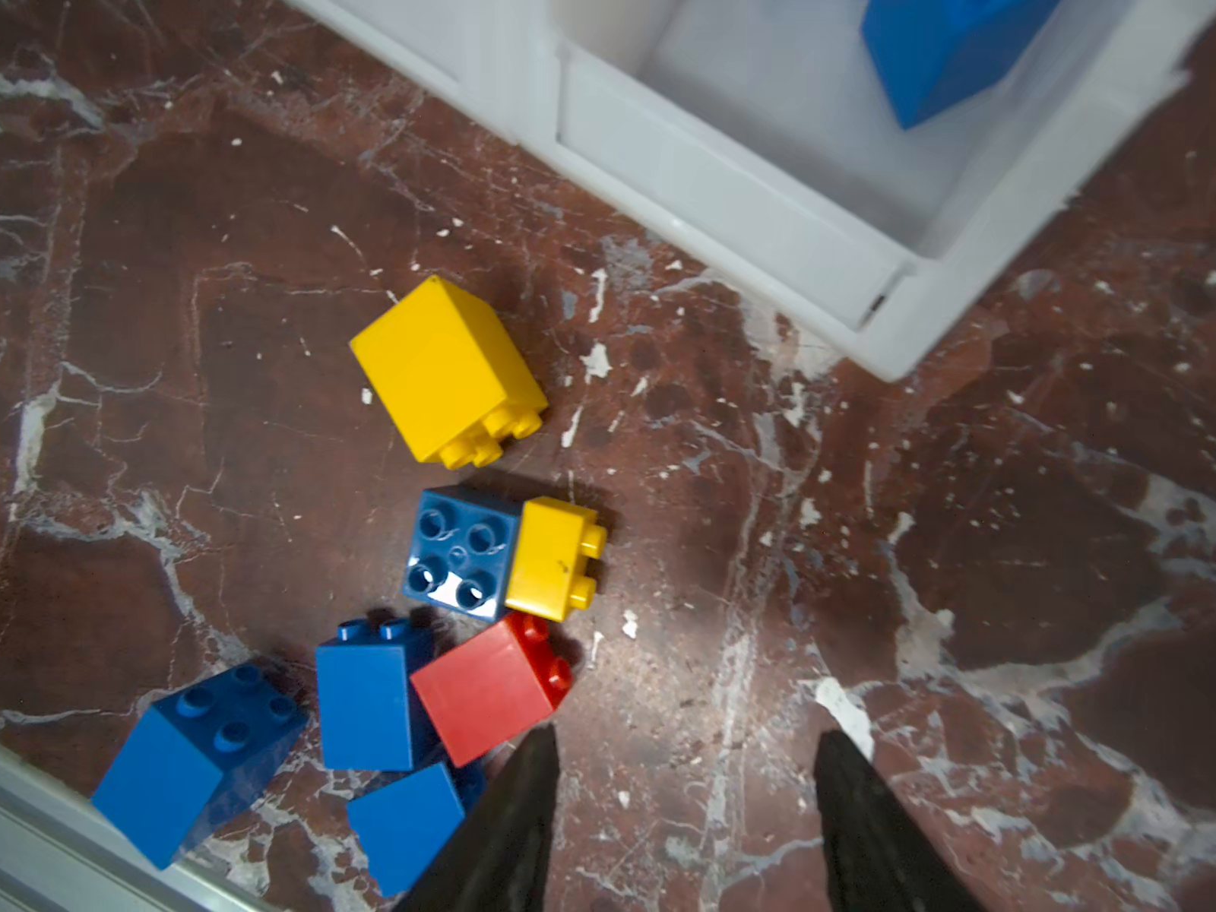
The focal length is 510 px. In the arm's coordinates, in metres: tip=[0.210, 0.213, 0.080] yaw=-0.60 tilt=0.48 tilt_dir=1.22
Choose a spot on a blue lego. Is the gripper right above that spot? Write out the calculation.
Blue lego: at (204, 752)
Going straight down, the gripper lands at: (714, 623)
Offset right in the image ≈ -0.153 m
Offset up in the image ≈ -0.035 m
Image right, in the arm's axes = (cos(yaw), sin(yaw)) = (cos(-0.60), sin(-0.60)) = (0.825, -0.565)
Image up, in the arm's axes = (-sin(yaw), cos(yaw)) = (0.565, 0.825)
Move = offset right · image right + offset up · image up = -0.153 · (0.825, -0.565) + (-0.035) · (0.565, 0.825) = (-0.146, 0.058) m
New position = tip + move = (0.210, 0.213) + (-0.146, 0.058) = (0.064, 0.271) m
Length of the move = √((-0.146)² + 0.058²) = 0.157 m
Lined up (within 0.02 m)? 0.157 ≥ 0.02, so no
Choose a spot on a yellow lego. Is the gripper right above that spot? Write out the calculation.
Yellow lego: at (452, 381)
Going straight down, the gripper lands at: (714, 623)
Offset right in the image ≈ -0.070 m
Offset up in the image ≈ 0.069 m
Image right, in the arm's axes = (cos(yaw), sin(yaw)) = (cos(-0.60), sin(-0.60)) = (0.825, -0.565)
Image up, in the arm's axes = (-sin(yaw), cos(yaw)) = (0.565, 0.825)
Move = offset right · image right + offset up · image up = -0.070 · (0.825, -0.565) + 0.069 · (0.565, 0.825) = (-0.019, 0.096) m
New position = tip + move = (0.210, 0.213) + (-0.019, 0.096) = (0.191, 0.309) m
Length of the move = √((-0.019)² + 0.096²) = 0.098 m
Lined up (within 0.02 m)? 0.098 ≥ 0.02, so no
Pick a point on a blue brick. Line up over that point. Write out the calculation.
Blue brick: at (467, 524)
Going straight down, the gripper lands at: (714, 623)
Offset right in the image ≈ -0.075 m
Offset up in the image ≈ 0.031 m
Image right, in the arm's axes = (cos(yaw), sin(yaw)) = (cos(-0.60), sin(-0.60)) = (0.825, -0.565)
Image up, in the arm's axes = (-sin(yaw), cos(yaw)) = (0.565, 0.825)
Move = offset right · image right + offset up · image up = -0.075 · (0.825, -0.565) + 0.031 · (0.565, 0.825) = (-0.044, 0.068) m
New position = tip + move = (0.210, 0.213) + (-0.044, 0.068) = (0.166, 0.281) m
Length of the move = √((-0.044)² + 0.068²) = 0.081 m
Lined up already (within 0.02 m)? 0.081 ≥ 0.02, so no
